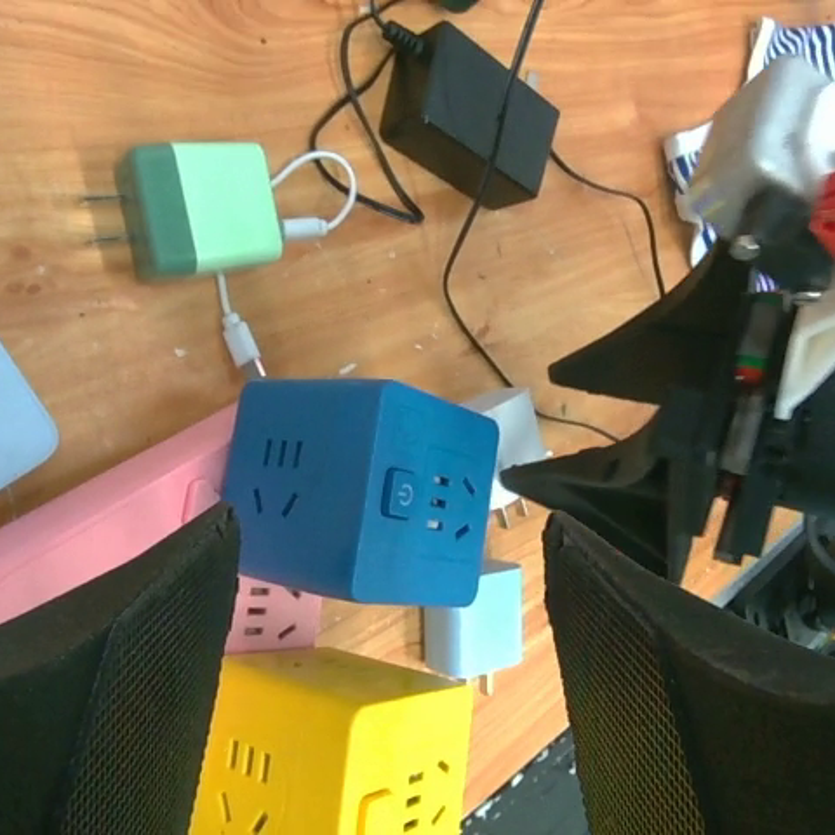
**Question:** Which sideways error, right or left from the camera's view, does the gripper have when the green charger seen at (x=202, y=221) is the reference?
A. left B. right
**Answer:** B

**Question:** Suppose this picture is shown in an ordinary, unmirrored preview. Does the plug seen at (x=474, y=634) appear on the right or left side of the green charger?
A. right B. left
**Answer:** A

**Question:** Reading the image line by line, starting at the top like a page of text, which of the green charger or the black adapter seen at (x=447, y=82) comes later?
A. the black adapter B. the green charger
**Answer:** B

